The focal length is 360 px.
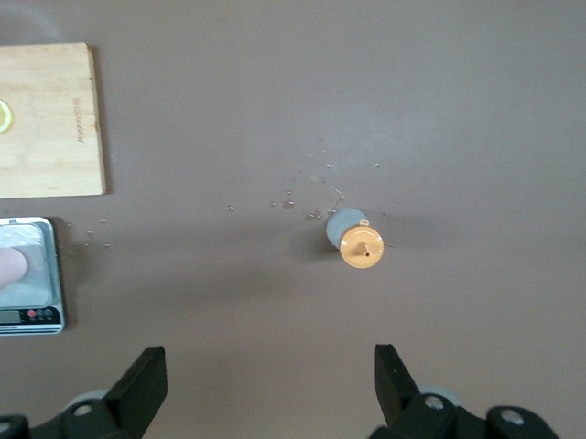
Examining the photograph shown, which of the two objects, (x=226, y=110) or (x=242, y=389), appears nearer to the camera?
(x=226, y=110)

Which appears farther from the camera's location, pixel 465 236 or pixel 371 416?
pixel 371 416

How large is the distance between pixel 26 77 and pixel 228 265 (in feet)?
1.457

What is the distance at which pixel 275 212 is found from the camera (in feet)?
1.949

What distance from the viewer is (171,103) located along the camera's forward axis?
57.8 centimetres

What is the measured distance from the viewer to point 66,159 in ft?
1.897

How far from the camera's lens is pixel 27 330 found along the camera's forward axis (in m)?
0.612

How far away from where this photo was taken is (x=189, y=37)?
564mm

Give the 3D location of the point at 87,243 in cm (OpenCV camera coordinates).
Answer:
(-36.1, 4.0, 61.2)

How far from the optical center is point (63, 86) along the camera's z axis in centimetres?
56.4

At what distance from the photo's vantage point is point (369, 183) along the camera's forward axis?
58.3cm

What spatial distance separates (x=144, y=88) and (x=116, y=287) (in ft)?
1.132

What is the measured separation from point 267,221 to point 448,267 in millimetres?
314

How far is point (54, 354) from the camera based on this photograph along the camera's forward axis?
64.1 centimetres

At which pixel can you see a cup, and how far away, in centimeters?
(7,267), 53.7 centimeters

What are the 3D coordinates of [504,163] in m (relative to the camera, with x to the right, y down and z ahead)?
(0.341, -0.094, 0.571)

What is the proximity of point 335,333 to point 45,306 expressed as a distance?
500 mm
